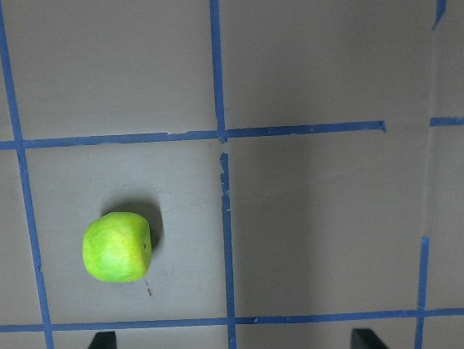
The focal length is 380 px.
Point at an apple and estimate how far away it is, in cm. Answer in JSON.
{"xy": [117, 244], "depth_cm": 39.7}
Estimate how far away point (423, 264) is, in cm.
47.1
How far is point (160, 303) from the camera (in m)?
0.490
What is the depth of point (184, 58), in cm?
42.5
